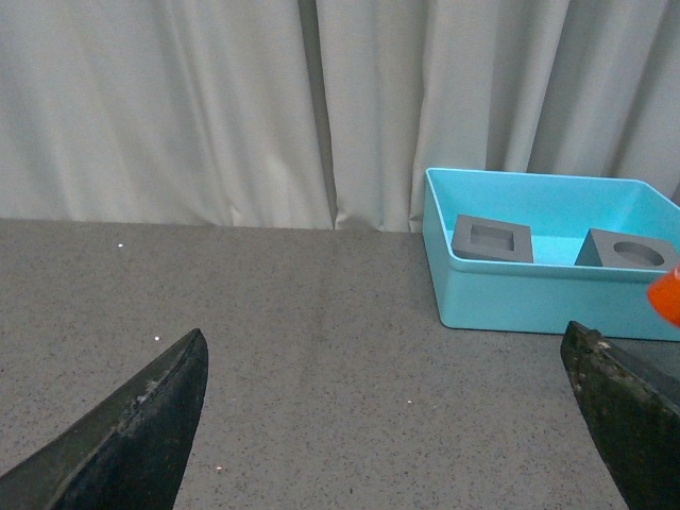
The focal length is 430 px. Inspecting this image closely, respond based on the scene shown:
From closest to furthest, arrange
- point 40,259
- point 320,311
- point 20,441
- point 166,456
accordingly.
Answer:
1. point 166,456
2. point 20,441
3. point 320,311
4. point 40,259

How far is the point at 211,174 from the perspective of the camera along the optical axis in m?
0.628

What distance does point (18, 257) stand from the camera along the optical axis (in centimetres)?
58.2

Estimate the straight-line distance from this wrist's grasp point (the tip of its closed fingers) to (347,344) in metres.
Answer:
0.371

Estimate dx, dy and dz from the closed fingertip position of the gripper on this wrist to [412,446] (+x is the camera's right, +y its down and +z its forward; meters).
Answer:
(0.053, 0.142, 0.265)

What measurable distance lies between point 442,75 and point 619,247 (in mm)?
300

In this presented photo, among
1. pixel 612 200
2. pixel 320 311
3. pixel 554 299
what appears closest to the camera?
pixel 554 299

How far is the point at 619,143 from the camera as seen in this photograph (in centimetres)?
63.7

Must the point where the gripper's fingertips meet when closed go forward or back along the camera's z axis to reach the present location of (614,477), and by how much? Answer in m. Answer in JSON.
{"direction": "back", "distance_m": 0.017}

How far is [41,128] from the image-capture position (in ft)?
1.929

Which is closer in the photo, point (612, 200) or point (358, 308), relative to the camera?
point (358, 308)

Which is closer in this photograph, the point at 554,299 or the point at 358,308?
the point at 554,299

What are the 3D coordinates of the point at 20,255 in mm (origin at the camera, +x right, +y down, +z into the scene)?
(-445, -9, 587)

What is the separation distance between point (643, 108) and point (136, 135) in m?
0.715

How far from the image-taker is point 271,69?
0.538 metres

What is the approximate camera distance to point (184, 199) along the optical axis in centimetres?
64.2

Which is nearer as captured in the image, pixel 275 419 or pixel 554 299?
pixel 275 419

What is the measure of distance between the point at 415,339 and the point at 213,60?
0.425 m

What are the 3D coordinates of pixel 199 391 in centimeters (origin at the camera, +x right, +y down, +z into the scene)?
(-3.1, 2.9, 9.3)

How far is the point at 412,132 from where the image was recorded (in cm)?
59.9

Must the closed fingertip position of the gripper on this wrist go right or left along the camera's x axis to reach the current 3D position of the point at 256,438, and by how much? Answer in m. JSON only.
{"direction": "left", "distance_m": 0.082}

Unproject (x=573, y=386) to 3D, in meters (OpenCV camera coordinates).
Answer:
(0.053, 0.028, 0.095)

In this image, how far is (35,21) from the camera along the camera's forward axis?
0.518m

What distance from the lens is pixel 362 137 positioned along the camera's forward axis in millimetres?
577

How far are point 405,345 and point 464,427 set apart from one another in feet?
0.360

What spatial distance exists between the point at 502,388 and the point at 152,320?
1.276 ft

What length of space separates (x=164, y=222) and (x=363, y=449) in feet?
1.582
